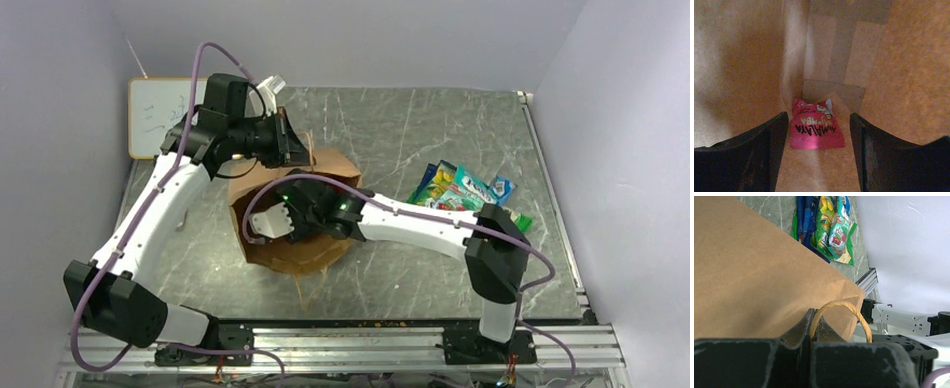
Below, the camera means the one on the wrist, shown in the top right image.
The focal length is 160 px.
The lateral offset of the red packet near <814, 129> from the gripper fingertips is 1.3 cm left.
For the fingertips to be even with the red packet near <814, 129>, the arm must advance 3.3 cm.
